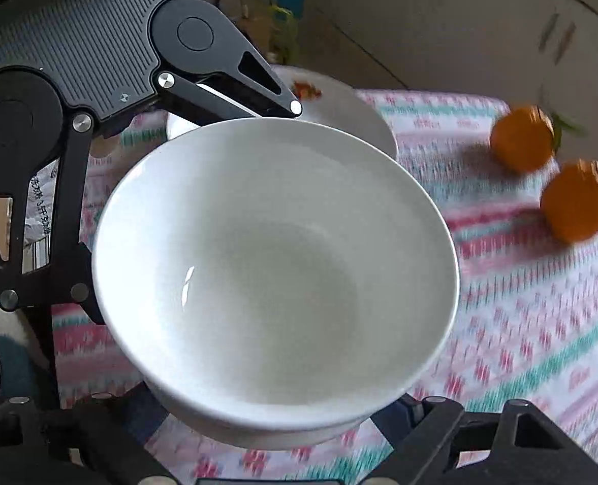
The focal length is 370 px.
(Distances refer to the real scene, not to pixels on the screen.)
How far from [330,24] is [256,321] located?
1.872m

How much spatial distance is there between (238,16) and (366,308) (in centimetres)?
149.0

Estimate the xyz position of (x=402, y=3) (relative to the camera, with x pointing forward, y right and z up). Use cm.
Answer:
(123.1, 41.5, 94.8)

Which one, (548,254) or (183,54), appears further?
(548,254)

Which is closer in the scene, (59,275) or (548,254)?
(59,275)

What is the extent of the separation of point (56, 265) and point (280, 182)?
3.52 inches

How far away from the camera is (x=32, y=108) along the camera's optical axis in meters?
0.104

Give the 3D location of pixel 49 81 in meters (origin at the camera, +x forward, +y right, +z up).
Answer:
(0.108, -0.089, 0.063)

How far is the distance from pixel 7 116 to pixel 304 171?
11.3 centimetres

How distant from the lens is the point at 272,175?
5.64 inches

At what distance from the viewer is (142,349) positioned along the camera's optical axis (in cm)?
8.8

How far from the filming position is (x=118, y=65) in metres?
0.124

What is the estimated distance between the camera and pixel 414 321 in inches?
4.31

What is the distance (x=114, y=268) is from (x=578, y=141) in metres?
1.115

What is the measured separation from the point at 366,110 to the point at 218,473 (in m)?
0.310

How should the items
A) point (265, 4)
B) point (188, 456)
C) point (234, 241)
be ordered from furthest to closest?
point (265, 4) > point (188, 456) > point (234, 241)

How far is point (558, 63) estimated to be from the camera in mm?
771

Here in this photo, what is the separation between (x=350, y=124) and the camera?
33.8 cm

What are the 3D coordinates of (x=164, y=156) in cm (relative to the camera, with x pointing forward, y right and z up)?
(12.0, -4.4, 3.0)

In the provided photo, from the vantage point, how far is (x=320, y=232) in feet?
0.489

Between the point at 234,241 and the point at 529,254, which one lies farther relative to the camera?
the point at 529,254

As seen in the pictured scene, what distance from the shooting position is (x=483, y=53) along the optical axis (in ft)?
3.275

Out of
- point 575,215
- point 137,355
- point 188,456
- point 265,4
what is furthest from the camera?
point 265,4
